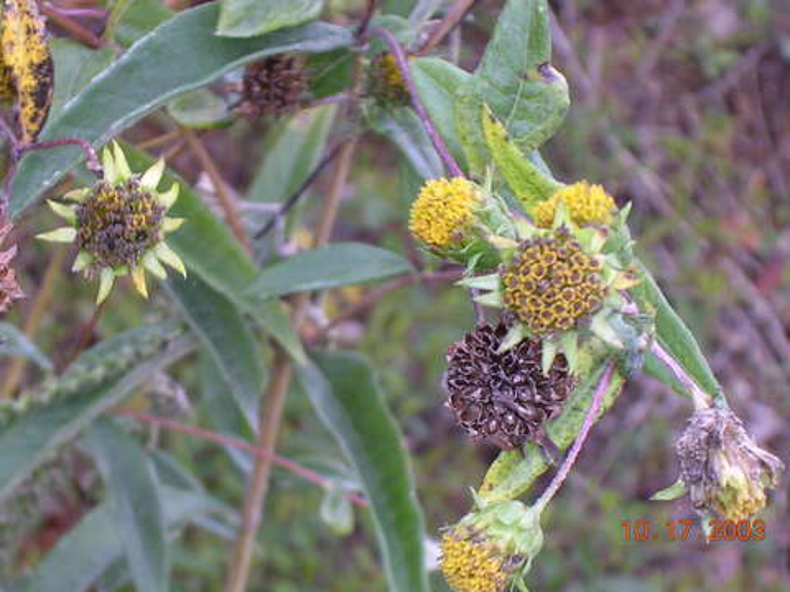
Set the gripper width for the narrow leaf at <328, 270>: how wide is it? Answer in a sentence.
I'd say 0.6 centimetres.

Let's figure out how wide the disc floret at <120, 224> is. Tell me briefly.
The disc floret at <120, 224>: about 2.0 centimetres.

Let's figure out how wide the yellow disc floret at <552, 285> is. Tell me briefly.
Close to 1.2 centimetres.

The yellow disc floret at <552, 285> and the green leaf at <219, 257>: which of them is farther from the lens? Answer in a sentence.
I'd go with the green leaf.

